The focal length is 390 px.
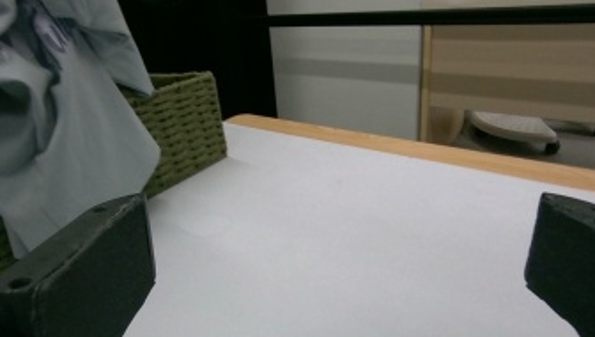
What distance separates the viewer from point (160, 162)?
0.464m

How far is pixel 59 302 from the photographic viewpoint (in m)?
0.060

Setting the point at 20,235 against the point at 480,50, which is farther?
the point at 480,50

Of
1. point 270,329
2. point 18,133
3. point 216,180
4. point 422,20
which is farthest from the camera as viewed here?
point 422,20

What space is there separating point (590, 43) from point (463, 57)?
0.374 meters

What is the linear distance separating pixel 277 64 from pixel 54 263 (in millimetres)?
1824

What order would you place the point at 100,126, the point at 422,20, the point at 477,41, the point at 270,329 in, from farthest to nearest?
the point at 477,41
the point at 422,20
the point at 100,126
the point at 270,329

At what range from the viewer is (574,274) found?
78 mm

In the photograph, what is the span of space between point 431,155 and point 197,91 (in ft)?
1.063

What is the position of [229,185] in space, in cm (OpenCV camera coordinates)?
(-8.3, 2.1, 47.2)

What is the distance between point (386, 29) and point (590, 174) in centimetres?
118.2

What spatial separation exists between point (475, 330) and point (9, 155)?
1.238 feet

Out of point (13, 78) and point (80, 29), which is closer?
point (13, 78)

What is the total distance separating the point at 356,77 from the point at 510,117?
0.809 meters

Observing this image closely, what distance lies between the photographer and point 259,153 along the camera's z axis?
0.551m

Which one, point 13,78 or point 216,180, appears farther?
point 216,180

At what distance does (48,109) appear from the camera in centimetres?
32.3

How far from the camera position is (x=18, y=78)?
0.967ft

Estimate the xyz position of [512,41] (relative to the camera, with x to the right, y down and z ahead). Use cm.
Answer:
(70.9, -41.6, 126.0)

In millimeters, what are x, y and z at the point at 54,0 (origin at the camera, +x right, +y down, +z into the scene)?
(-197, -136, 318)

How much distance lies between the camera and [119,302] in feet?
0.251

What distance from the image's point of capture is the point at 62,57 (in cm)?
32.1

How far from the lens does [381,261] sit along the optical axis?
31.8 centimetres
